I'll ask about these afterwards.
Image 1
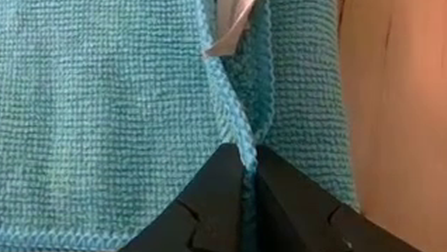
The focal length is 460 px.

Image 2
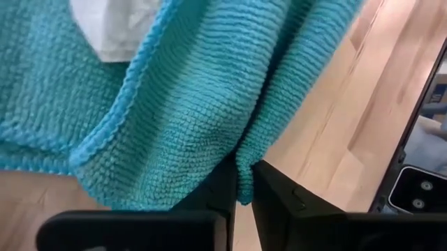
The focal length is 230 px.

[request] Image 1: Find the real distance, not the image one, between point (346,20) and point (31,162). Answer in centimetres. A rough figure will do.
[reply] About 10 centimetres
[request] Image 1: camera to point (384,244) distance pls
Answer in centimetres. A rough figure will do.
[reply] About 6 centimetres
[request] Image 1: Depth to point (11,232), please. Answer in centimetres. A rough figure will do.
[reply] About 13 centimetres
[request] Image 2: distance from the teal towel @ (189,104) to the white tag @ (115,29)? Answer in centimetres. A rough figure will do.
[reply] About 3 centimetres
